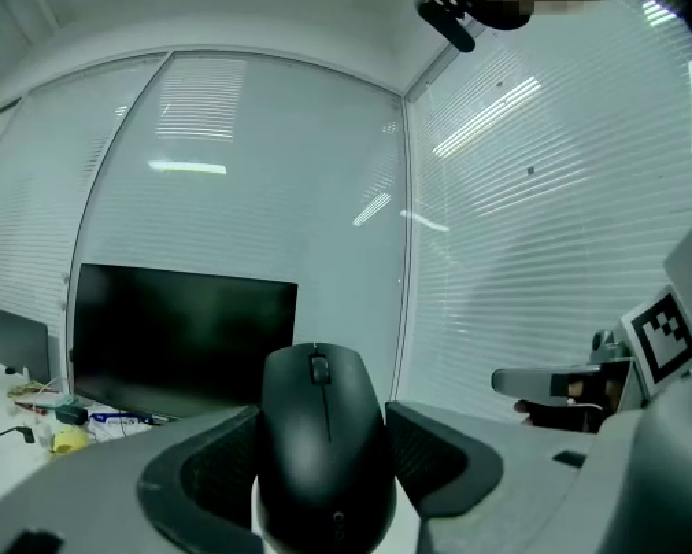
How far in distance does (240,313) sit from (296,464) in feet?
1.32

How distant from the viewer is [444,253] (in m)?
0.70

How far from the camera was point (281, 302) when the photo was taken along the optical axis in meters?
0.45

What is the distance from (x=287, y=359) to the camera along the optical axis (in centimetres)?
10.8

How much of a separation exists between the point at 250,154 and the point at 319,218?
1.155 ft

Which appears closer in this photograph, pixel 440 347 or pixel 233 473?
pixel 233 473

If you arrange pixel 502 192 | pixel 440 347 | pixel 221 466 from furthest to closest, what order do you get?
1. pixel 440 347
2. pixel 502 192
3. pixel 221 466

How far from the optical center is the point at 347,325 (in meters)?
0.71

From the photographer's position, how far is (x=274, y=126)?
2.309 feet

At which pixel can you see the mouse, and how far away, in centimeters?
(324,451), 7.8 centimeters

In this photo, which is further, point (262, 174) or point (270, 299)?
point (262, 174)

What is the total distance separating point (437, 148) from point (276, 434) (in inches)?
39.41

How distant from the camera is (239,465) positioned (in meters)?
0.07

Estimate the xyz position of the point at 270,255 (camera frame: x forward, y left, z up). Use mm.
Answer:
(642, 241, 73)

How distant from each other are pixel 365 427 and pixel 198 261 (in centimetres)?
67.4

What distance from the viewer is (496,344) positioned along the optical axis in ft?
1.52

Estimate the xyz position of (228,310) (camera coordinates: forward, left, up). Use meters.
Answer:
(0.409, 0.261, -0.070)

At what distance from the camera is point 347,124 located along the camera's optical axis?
0.83 meters
